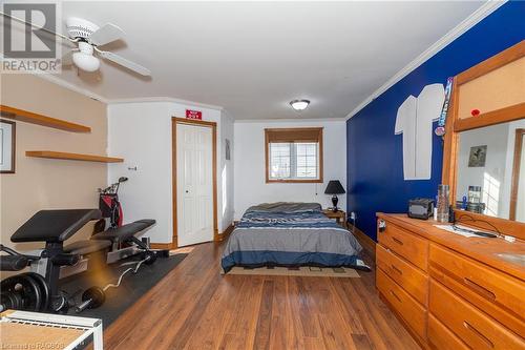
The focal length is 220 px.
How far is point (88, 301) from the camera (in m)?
2.188
